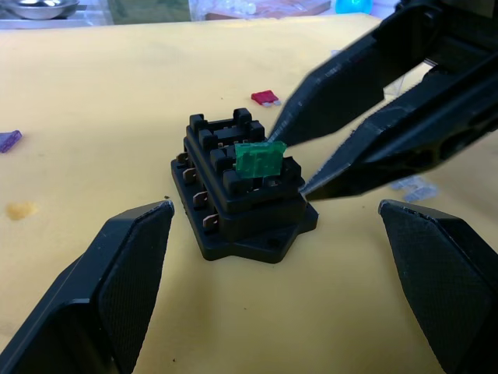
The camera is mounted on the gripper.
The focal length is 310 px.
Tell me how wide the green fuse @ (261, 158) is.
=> 1.8 centimetres
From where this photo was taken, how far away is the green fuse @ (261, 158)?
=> 11.1 centimetres
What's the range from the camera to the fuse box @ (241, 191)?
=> 11.3 centimetres
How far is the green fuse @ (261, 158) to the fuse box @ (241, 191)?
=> 1.4 centimetres
